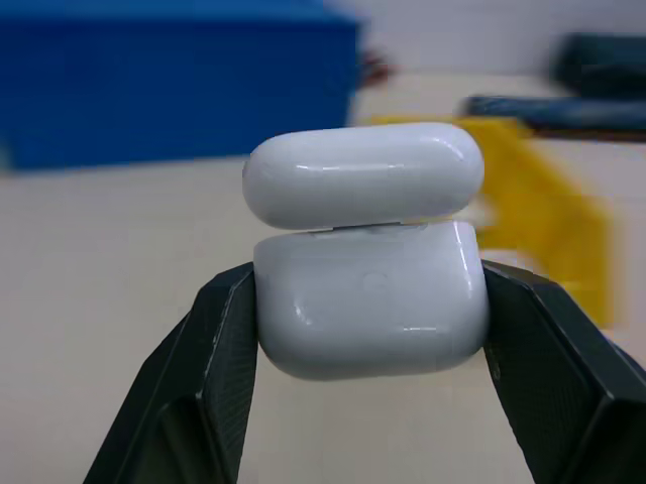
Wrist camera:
lens-to-surface at (363, 325) distance - 3.2 in
the surface at (378, 186) to the white case near (369, 307) dist - 1.0 in
distance from the surface at (212, 451) to the surface at (369, 190) - 2.1 in
closer one (the white case near (369, 307), the surface at (212, 451)) - the surface at (212, 451)
the surface at (369, 190) depth value - 3.2 in
camera depth of the surface at (378, 186) - 3.2 in
greater camera distance (the surface at (262, 295), the surface at (202, 351)) - the surface at (262, 295)
